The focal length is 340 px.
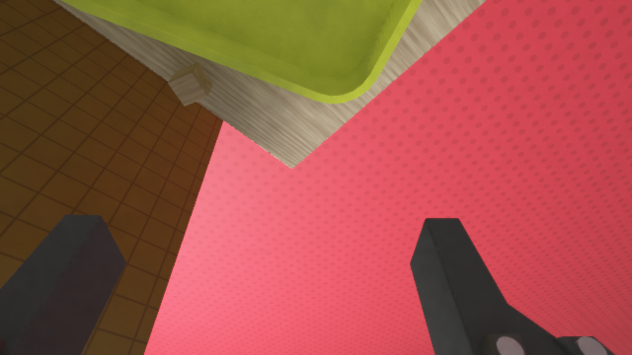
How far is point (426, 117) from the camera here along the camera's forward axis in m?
1.095

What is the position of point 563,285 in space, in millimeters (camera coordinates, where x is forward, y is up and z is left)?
(1766, -563, -1287)

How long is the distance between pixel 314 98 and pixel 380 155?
90.5cm

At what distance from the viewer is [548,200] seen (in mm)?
1360

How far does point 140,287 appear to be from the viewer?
1.743ft

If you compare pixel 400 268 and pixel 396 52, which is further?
pixel 400 268

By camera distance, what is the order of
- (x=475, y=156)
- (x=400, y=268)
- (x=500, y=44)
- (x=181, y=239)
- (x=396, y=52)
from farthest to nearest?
(x=400, y=268) → (x=475, y=156) → (x=500, y=44) → (x=181, y=239) → (x=396, y=52)

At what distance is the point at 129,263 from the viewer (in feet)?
1.775

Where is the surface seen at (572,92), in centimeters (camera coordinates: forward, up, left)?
(105.6, 26.6, -79.7)

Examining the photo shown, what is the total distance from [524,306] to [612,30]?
151.2cm

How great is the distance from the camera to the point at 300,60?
328 millimetres

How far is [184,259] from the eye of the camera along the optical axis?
4.976 ft

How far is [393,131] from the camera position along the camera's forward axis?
1.125 meters

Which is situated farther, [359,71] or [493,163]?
[493,163]

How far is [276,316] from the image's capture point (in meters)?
1.859

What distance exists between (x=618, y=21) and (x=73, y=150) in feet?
4.405

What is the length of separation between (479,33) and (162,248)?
948mm
